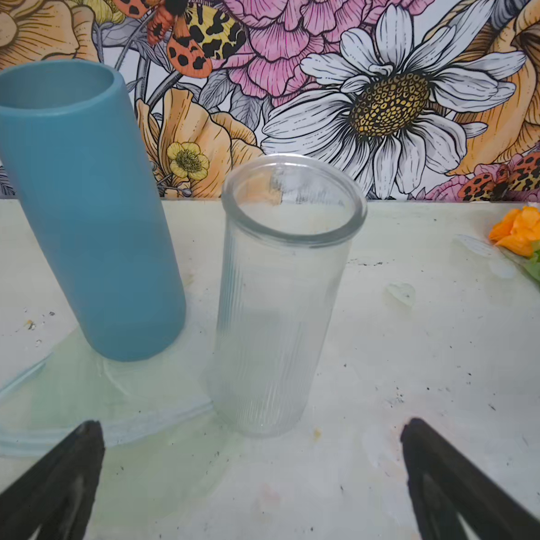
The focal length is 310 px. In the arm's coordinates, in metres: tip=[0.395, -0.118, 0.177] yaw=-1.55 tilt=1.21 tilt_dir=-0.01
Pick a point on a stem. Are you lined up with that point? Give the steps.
Stem: at (175, 76)
Where the gripper would land if lowered straight down: (239, 513)
Error right in the image: about -0.094 m
Error up in the image: about 0.381 m
Image right, in the arm's axes = (cos(yaw), sin(yaw)) = (cos(-1.55), sin(-1.55)) = (0.021, -1.000)
Image up, in the arm's axes = (-sin(yaw), cos(yaw)) = (1.000, 0.021)
Move = error right * image right + error up * image up = -0.094 * (0.021, -1.000) + 0.381 * (1.000, 0.021) = (0.379, 0.102) m
New position = tip + move = (0.395, -0.118) + (0.379, 0.102) = (0.774, -0.016) m
Length of the move = sqrt(0.379^2 + 0.102^2) = 0.392 m
Lined up (within 0.02 m)? 0.392 >= 0.02, so no
